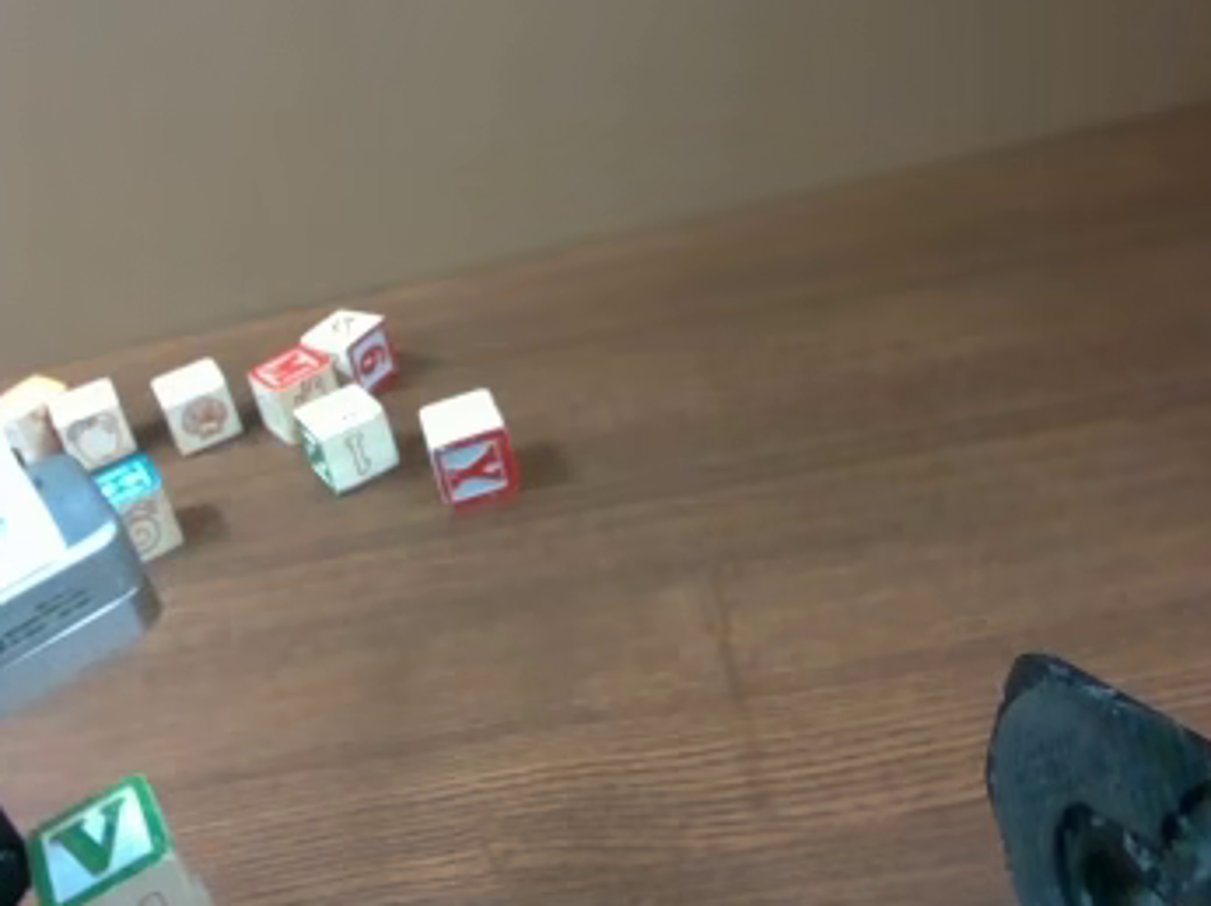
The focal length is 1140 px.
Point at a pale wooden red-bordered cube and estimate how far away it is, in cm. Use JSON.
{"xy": [467, 435], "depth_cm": 43.2}
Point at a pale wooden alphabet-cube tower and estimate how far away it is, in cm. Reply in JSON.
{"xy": [295, 379], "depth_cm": 50.4}
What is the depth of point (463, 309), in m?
0.594
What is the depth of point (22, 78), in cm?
59.2
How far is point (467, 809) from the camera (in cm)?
31.2
